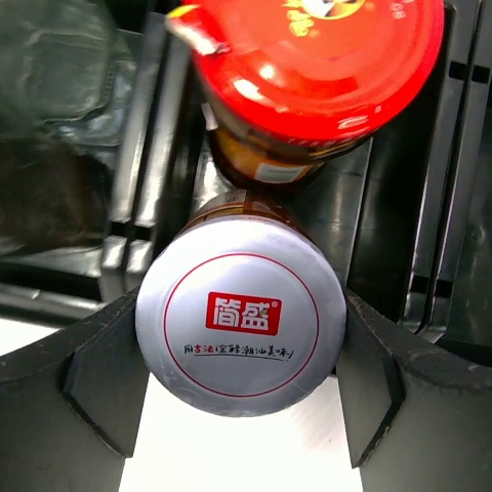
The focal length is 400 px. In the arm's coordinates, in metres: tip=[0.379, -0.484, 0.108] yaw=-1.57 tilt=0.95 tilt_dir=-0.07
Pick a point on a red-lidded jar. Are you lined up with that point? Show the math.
Red-lidded jar: pixel (302, 77)
Spot straight below the gripper: (245, 295)
Gap right in the picture: about 0.011 m
Gap up in the picture: about 0.055 m
Picture right, in the arm's axes = (cos(yaw), sin(yaw)) = (cos(-1.57), sin(-1.57)) = (0.001, -1.000)
Picture up, in the arm's axes = (-sin(yaw), cos(yaw)) = (1.000, 0.001)
Move = gap right * picture right + gap up * picture up = 0.011 * (0.001, -1.000) + 0.055 * (1.000, 0.001) = (0.055, -0.011) m
Goal = tip + move = (0.379, -0.484) + (0.055, -0.011) = (0.434, -0.495) m
Distance to move = sqrt(0.055^2 + (-0.011)^2) = 0.056 m
Lined up (within 0.02 m)? 0.056 >= 0.02, so no
